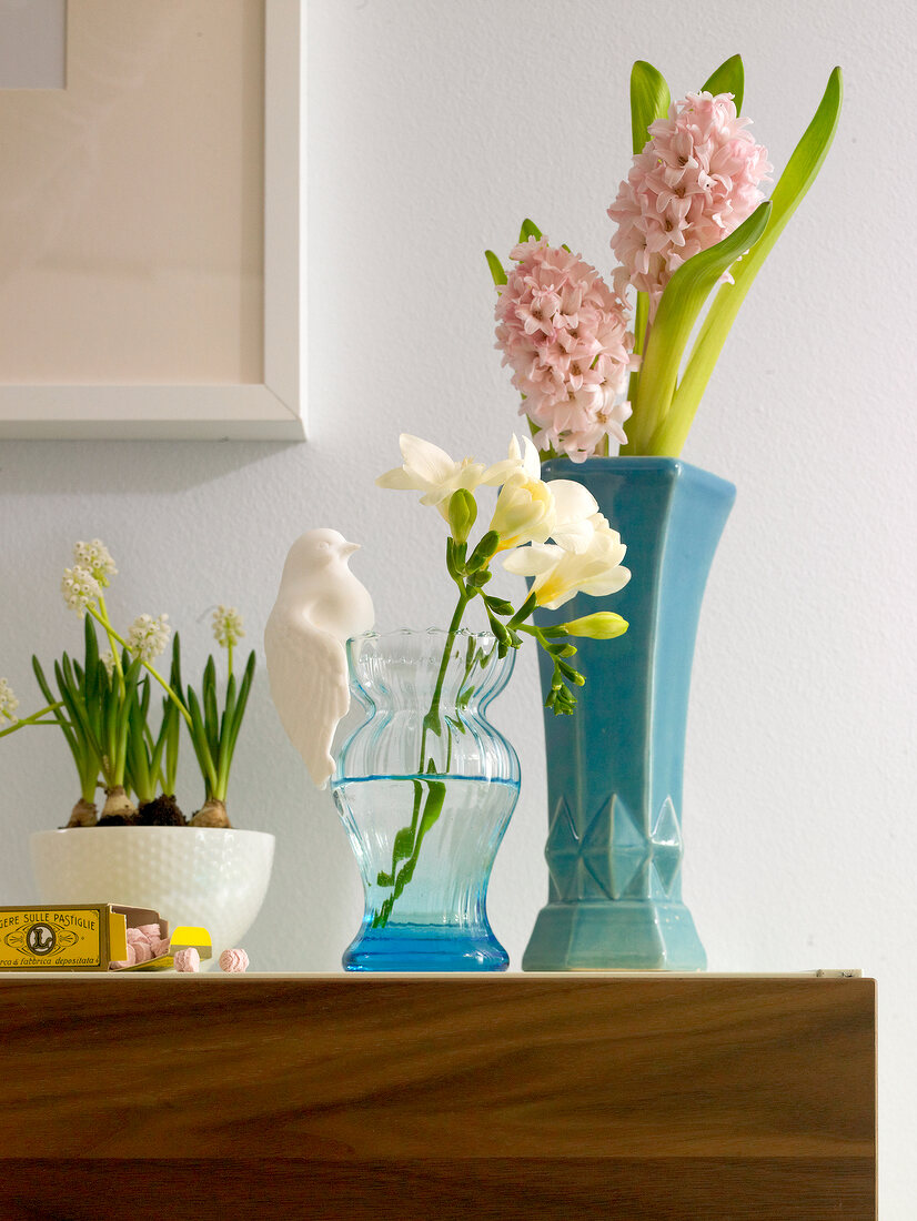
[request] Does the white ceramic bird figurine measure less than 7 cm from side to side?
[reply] yes
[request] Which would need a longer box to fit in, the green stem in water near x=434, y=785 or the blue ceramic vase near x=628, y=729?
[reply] blue ceramic vase
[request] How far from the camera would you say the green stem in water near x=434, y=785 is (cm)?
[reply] 77.6
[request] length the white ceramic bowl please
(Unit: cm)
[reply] 11.4
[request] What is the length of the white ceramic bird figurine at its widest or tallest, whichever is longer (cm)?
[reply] 11.8
